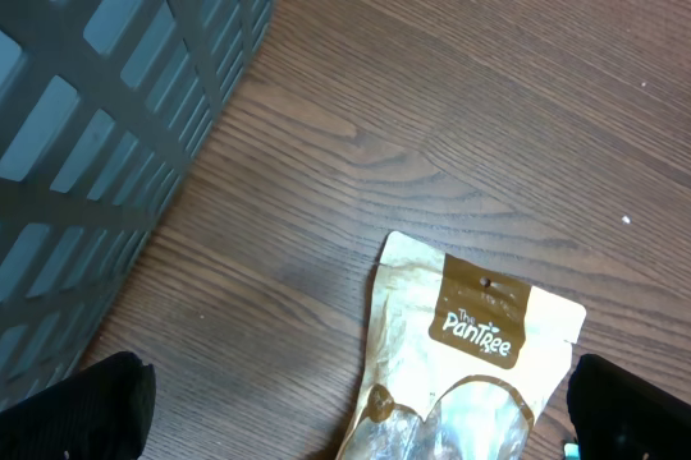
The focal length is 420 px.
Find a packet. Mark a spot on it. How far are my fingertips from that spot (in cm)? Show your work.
Where the fingertips would meet: at (343, 378), depth ~ 9.5 cm
Packet: at (475, 332), depth ~ 27.7 cm
Forward = object depth - fingertip depth = 27.7 - 9.5 = 18.2 cm
Right of the fingertips ~ 8.6 cm
Down from the fingertips ~ 3.4 cm
Straight-line distance = sqrt(forward**2 + right**2 + down**2) = sqrt(18.2**2 + 8.6**2 + 3.4**2) = 20.4 cm
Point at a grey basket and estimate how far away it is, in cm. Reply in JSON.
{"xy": [85, 83], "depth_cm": 11.2}
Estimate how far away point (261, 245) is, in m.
0.285
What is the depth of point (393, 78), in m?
0.305
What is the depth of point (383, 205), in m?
0.297
